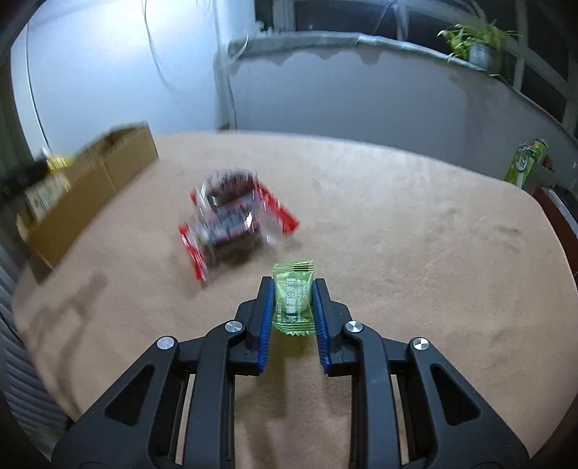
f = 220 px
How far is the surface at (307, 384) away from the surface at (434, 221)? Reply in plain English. That's roughly 0.185 m.
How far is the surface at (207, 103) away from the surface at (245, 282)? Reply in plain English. That's roughly 0.698 m.
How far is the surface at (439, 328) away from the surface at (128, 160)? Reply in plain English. That's roughly 0.396 m.
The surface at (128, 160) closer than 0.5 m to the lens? yep
